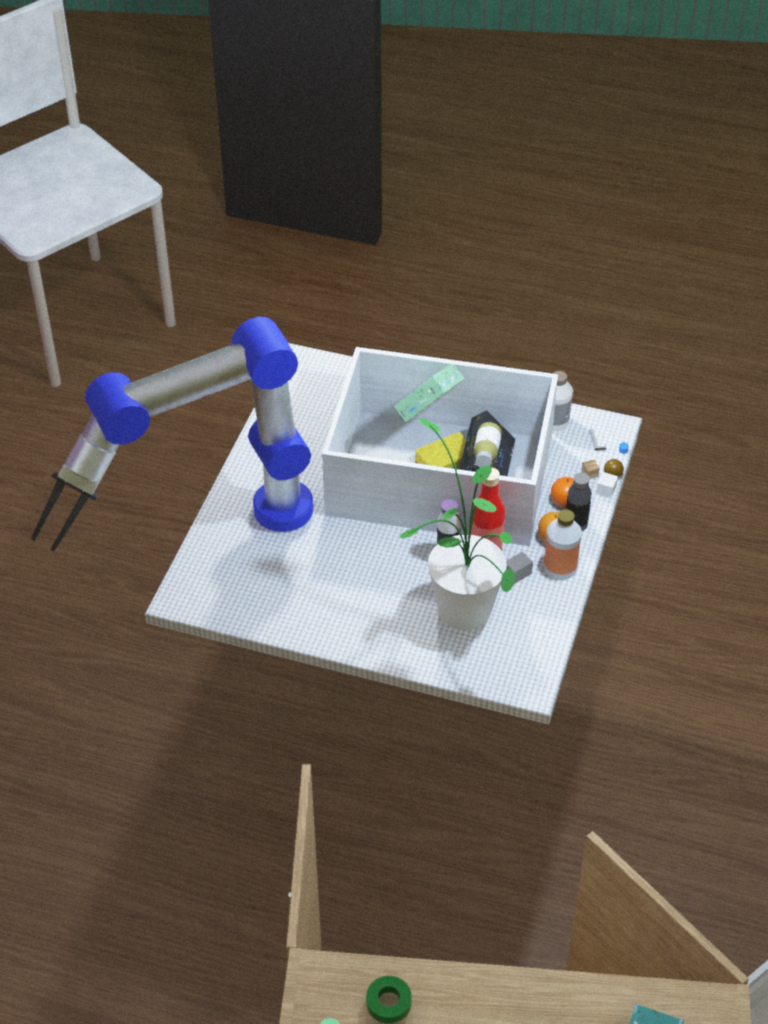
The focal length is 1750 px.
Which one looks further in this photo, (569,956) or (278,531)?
(278,531)

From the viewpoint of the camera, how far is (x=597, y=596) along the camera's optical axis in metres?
4.24

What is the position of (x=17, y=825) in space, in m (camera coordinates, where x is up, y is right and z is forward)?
(-0.681, -0.797, 3.802)

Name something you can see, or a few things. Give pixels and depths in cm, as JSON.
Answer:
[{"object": "block", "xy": [591, 468], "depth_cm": 342.1}]

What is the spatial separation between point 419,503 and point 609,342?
5.662 ft

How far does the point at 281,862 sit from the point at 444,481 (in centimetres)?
100.4

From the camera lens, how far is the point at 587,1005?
2556mm

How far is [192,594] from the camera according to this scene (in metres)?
3.24

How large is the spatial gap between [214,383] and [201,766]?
116.8 cm

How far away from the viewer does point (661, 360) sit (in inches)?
189.42

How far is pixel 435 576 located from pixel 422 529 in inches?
10.13

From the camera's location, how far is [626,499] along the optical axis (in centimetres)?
445.6

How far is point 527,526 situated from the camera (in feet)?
10.76

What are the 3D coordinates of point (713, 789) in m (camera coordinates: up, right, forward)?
(-0.612, 0.727, 3.860)

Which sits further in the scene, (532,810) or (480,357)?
(480,357)

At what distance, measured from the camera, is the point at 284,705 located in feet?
13.19

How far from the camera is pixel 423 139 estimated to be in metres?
5.51

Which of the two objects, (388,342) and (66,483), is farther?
(388,342)
